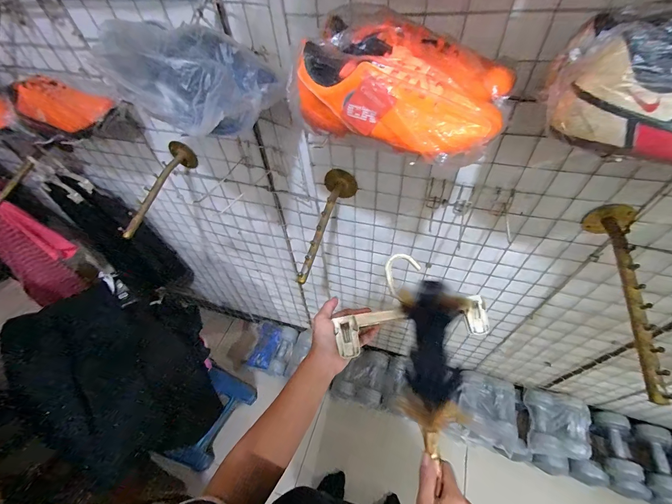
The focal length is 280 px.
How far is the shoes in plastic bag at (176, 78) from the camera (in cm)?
36.8
